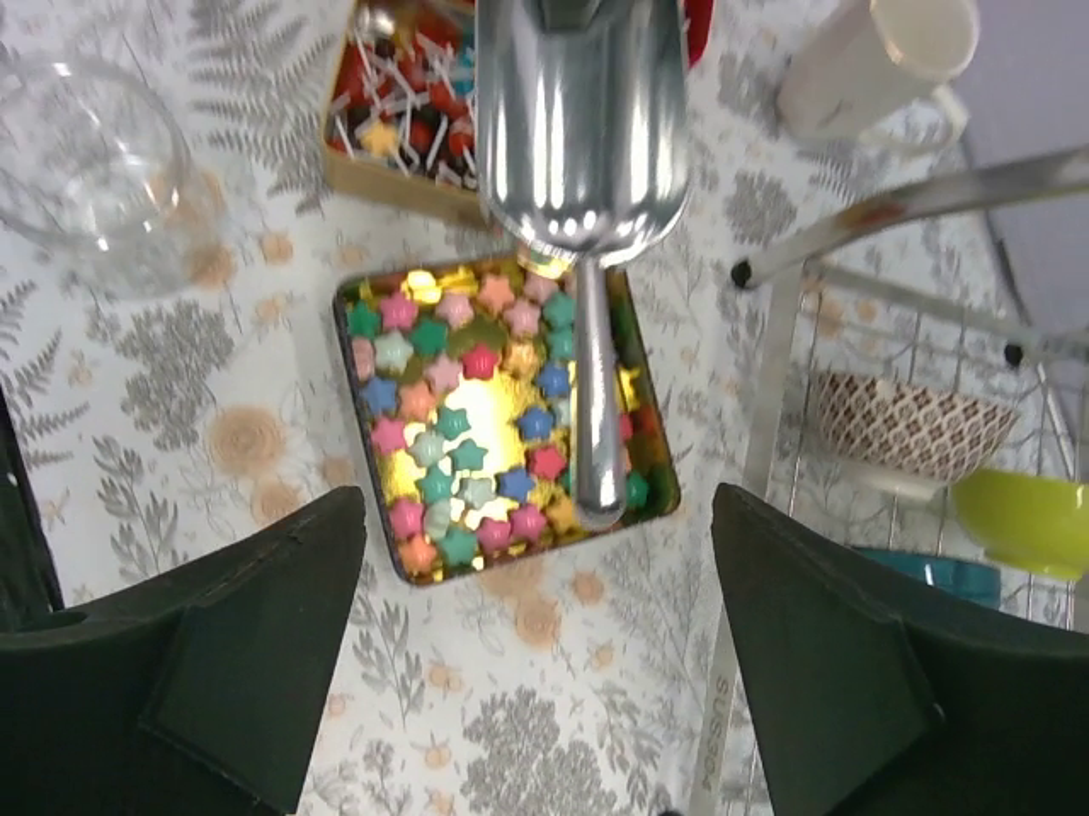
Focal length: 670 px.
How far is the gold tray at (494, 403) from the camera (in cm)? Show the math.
Physical span ~ 17.9 cm
Opposite edges: (446, 263), (496, 565)
Span in the image = sqrt((496 - 446)**2 + (565 - 263)**2) = 306 px
Distance = focal length * physical span / span in the image = 670 * 17.9 / 306 = 39.2 cm
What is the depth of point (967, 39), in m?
0.415
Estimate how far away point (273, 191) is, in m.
0.400
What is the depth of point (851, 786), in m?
0.081
